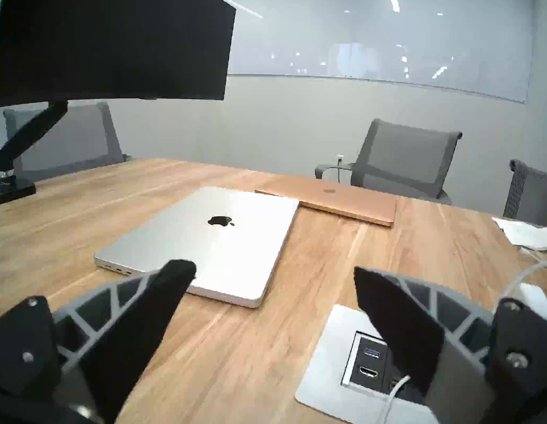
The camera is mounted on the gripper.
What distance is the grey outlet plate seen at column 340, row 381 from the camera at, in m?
About 0.20 meters
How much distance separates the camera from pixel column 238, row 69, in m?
About 2.52 meters
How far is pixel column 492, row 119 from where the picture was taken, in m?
About 1.70 meters
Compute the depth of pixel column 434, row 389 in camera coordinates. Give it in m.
About 0.06 meters
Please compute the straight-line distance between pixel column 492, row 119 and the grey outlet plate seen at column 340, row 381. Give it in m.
About 2.37 meters
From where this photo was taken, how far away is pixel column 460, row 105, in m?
About 1.79 meters
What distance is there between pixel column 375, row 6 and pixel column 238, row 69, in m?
About 1.41 meters
